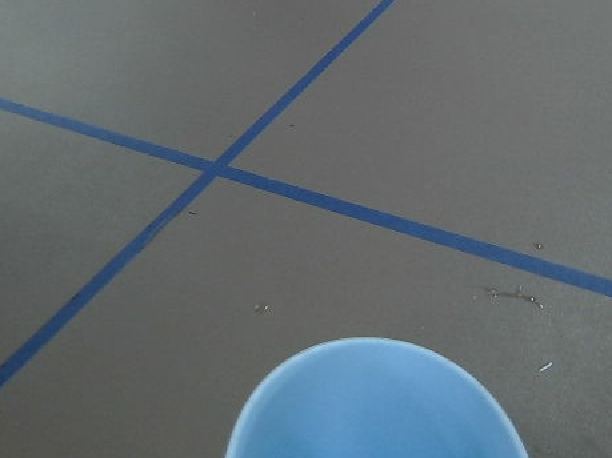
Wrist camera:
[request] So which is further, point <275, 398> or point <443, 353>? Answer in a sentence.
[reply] My answer is point <443, 353>.
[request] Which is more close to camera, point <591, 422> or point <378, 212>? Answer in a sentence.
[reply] Pretty sure it's point <591, 422>.
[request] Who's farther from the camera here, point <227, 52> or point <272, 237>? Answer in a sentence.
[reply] Point <227, 52> lies farther out.
